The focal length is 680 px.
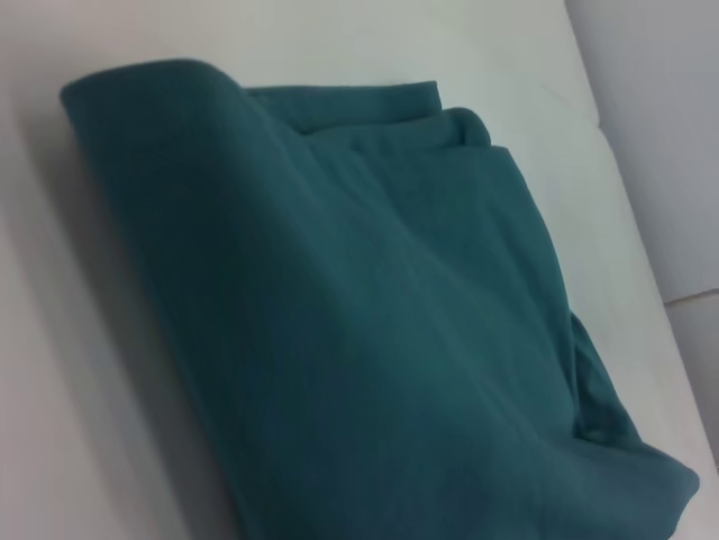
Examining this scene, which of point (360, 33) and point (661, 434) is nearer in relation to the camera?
point (360, 33)

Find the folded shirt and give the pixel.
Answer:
(371, 316)

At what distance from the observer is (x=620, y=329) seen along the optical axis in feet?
1.888

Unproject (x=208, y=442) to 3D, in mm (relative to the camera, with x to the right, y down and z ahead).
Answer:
(-44, 51, 209)

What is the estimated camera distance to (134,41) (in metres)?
0.242

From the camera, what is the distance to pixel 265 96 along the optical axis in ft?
0.913

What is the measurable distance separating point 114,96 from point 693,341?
69.5 centimetres

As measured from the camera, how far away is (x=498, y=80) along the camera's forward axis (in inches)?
21.13

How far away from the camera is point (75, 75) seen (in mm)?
218

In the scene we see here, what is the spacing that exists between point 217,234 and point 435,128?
18.7 centimetres

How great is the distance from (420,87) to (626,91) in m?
0.489

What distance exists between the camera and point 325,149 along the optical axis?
0.898ft

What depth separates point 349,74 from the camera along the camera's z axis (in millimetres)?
355

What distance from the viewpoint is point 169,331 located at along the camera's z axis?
0.652 feet

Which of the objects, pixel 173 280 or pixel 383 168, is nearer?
pixel 173 280

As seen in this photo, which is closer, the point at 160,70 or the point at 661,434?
the point at 160,70

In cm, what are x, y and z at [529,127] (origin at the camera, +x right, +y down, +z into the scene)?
(14.5, -12.0, 56.0)

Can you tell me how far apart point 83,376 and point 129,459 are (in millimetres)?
26
